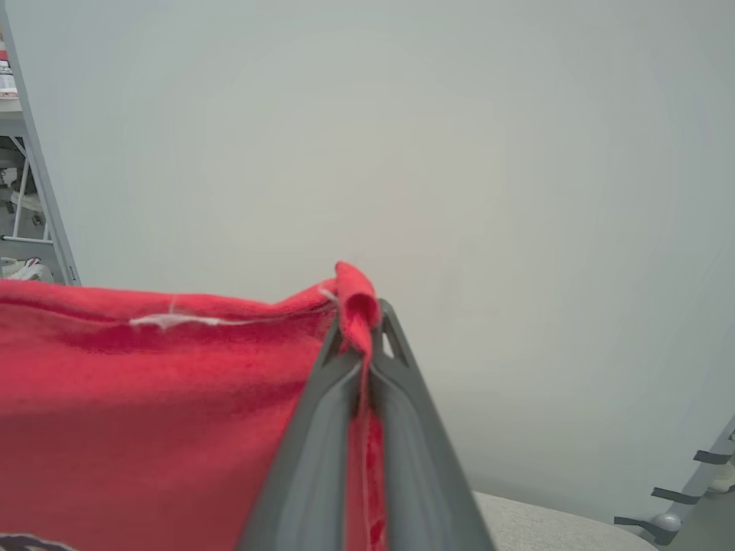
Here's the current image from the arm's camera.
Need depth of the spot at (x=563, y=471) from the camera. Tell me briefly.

Somewhere near 0.585 metres.

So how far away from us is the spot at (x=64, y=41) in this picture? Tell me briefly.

Around 0.532 metres.

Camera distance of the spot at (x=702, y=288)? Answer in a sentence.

The camera is 0.431 metres from the spot at (x=702, y=288).

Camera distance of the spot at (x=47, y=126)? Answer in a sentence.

The depth is 0.604 metres.

